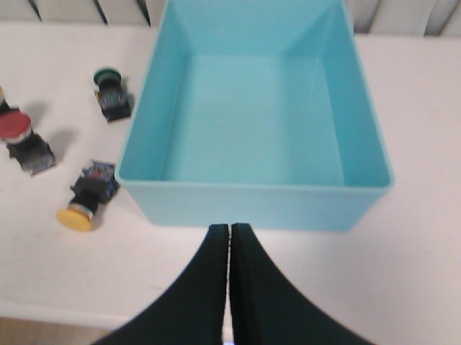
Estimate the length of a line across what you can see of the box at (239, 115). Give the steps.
Actual size ~ 23.3 cm
Edges: (134, 115), (374, 115)
Apparent size = 374 - 134 = 240 px
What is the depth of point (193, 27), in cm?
51.4
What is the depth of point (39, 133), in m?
0.479
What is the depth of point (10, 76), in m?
0.542
